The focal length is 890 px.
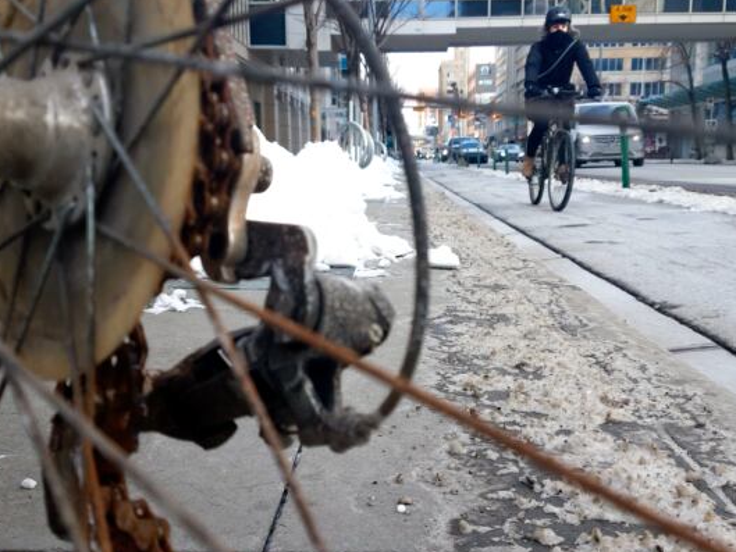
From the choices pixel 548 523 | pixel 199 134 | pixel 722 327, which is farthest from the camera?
pixel 722 327

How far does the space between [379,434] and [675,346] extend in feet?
5.29

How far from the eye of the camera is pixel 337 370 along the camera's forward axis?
1171mm

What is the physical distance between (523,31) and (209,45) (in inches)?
1652

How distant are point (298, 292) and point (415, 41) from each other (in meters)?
39.9

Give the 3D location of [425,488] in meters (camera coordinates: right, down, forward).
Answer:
(0.14, 0.52, 2.15)

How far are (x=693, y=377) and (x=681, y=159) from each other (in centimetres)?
4879

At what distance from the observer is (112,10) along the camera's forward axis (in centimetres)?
114

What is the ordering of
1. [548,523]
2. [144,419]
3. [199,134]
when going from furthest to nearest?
[548,523], [144,419], [199,134]

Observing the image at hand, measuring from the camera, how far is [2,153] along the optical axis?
3.39ft

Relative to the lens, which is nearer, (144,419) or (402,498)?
(144,419)

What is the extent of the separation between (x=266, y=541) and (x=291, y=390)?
2.90 feet

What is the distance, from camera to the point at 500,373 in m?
3.06

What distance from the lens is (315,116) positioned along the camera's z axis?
1746cm

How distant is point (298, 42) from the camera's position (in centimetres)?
2871

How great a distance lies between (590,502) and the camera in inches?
78.9

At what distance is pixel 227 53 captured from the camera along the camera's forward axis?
1.15m

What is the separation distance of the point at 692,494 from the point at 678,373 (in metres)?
1.10

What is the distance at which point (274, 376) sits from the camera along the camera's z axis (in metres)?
1.12

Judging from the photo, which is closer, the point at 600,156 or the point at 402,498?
the point at 402,498

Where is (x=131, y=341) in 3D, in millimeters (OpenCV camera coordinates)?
(-322, 89, 1224)

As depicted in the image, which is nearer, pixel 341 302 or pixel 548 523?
pixel 341 302

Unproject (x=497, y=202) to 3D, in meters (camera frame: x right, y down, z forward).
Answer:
(1.80, -1.02, 12.28)
